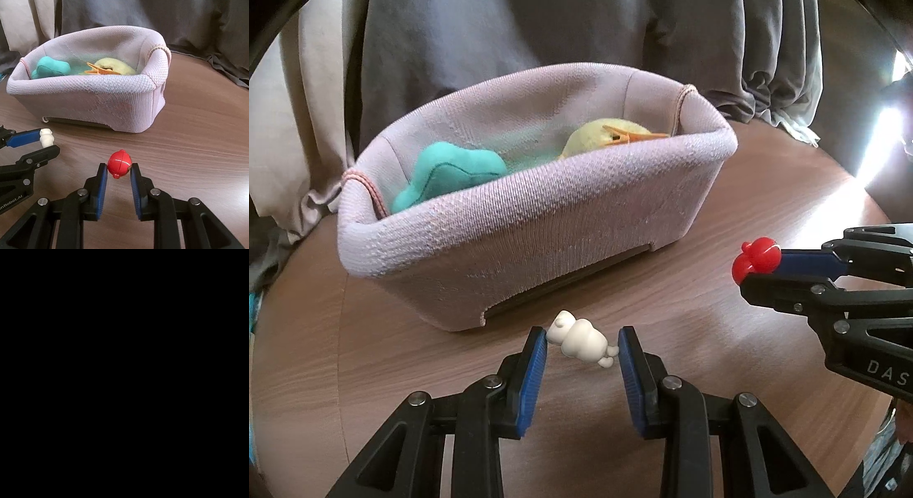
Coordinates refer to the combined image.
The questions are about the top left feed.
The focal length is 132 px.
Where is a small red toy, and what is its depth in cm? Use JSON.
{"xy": [119, 163], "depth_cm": 10.3}
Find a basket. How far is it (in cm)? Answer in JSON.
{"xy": [90, 93], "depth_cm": 11.1}
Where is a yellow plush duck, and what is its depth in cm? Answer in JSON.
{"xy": [115, 66], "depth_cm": 14.3}
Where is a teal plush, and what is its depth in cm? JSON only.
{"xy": [51, 67], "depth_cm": 16.4}
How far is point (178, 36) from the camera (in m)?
0.279
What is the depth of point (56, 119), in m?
0.208
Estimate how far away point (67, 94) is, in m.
0.119
